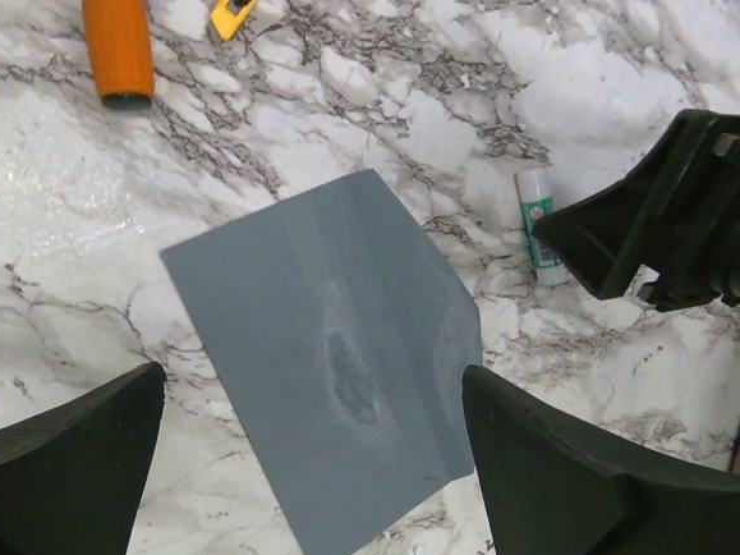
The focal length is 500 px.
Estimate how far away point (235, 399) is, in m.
0.276
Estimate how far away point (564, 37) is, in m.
0.350
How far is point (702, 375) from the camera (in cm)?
47.6
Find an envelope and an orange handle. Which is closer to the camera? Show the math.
Envelope: at (320, 371), depth ≈ 29.5 cm
Orange handle: at (120, 53), depth ≈ 20.9 cm
Compare the depths: 20.9 < 29.5
Closer to the camera: orange handle
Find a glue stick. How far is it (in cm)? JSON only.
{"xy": [537, 195], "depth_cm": 35.3}
